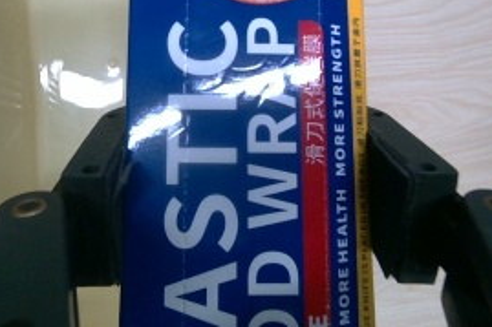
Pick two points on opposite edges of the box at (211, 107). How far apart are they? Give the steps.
Actual span ≈ 5.2 cm
Opposite edges: (127, 107), (366, 107)
Span in the image = 366 − 127 = 239 px
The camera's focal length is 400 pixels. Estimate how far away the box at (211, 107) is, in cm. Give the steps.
Depth = focal length × actual span / span in the image = 400 × 5.2 / 239 = 8.7 cm
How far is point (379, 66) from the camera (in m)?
0.415
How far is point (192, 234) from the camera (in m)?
0.081
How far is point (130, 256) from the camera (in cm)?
8.0
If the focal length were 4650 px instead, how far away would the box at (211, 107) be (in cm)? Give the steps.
Depth = focal length × actual span / span in the image = 4650 × 5.2 / 239 = 101.2 cm
